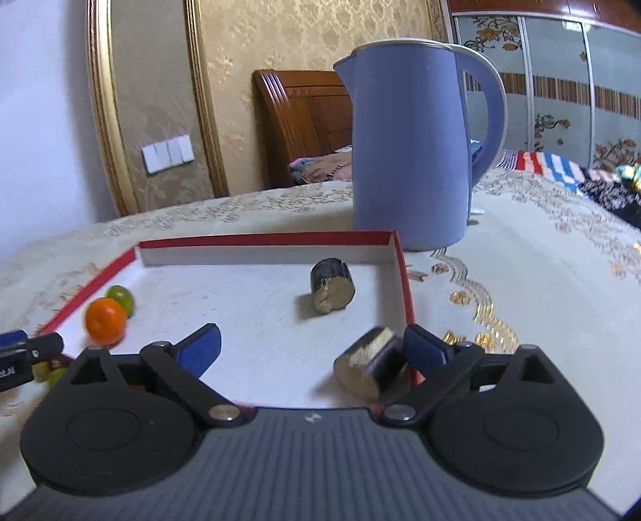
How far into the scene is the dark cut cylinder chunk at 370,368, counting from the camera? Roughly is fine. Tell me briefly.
15 cm from the camera.
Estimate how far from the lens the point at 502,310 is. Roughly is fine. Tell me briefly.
Estimated at 21 cm.
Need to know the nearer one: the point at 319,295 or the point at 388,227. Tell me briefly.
the point at 319,295
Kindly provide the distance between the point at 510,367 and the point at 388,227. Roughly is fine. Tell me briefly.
Looks like 27 cm.
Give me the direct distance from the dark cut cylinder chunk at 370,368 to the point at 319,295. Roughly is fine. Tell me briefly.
Just about 8 cm.
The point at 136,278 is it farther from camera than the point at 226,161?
No.
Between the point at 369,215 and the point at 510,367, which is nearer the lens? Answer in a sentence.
The point at 510,367 is closer to the camera.
